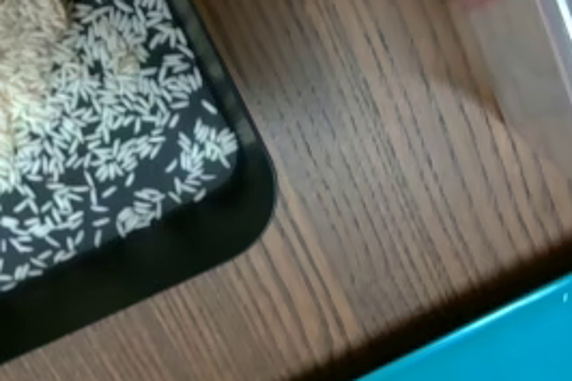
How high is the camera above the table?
about 248 millimetres
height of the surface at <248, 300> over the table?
about 0 millimetres
